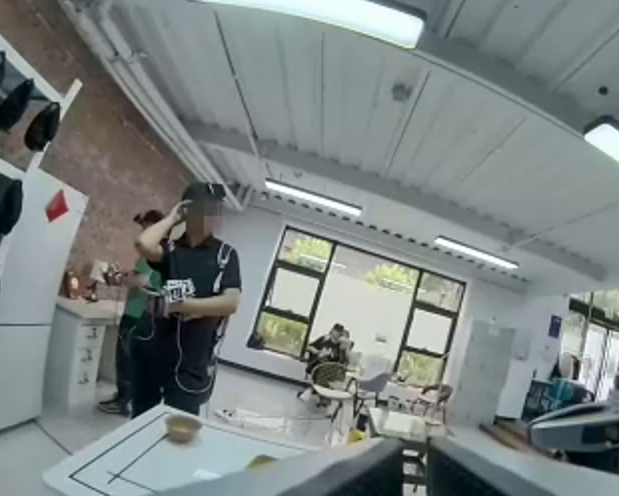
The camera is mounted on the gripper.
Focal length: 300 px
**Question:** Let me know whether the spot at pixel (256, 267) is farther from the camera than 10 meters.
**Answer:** no

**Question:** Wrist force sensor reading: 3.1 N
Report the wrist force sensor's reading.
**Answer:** The wrist force sensor reads 3.1 N.

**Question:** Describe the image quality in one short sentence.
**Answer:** The image is somewhat soft and low in resolution, with wide-angle distortion and a tilted view.

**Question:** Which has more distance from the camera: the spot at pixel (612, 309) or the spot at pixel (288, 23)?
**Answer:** the spot at pixel (612, 309)

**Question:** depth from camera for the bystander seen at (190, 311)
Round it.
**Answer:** approx. 1.4 meters

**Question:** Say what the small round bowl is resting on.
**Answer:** On the white table

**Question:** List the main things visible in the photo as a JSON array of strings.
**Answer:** ["people", "table", "bowl", "chairs", "windows", "ceiling lights", "white cabinet", "brick wall"]

